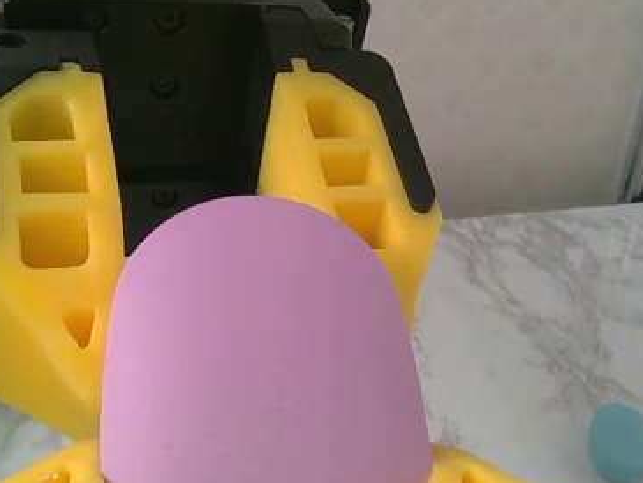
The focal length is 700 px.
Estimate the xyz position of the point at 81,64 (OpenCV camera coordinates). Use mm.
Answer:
(-45, -33, 125)

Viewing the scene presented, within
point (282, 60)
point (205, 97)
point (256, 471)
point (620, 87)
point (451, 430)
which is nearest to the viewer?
point (256, 471)

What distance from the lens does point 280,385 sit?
0.279ft

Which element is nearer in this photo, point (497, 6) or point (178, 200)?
point (178, 200)

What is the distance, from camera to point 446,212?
0.882m

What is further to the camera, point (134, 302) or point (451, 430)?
point (451, 430)

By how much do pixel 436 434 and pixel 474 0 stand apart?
0.446 m

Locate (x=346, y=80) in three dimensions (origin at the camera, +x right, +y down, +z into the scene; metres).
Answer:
(0.005, -0.032, 0.137)

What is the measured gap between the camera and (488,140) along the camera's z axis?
835 millimetres

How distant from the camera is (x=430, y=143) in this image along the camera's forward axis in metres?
0.823

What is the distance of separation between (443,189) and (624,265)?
222 millimetres

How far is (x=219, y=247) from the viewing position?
9.5cm

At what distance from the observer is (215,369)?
0.085 metres

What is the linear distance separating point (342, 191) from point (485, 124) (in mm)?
732

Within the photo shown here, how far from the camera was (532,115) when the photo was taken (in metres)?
0.828

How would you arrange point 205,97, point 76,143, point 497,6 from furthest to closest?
point 497,6, point 205,97, point 76,143

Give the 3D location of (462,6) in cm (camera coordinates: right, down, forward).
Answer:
(14.6, -24.7, 73.4)

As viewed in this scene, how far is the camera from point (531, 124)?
833 mm

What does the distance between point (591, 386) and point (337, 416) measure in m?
0.563

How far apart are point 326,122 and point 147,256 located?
0.180 ft

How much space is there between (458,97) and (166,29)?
687 mm

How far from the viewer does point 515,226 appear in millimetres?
796

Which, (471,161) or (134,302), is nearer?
(134,302)
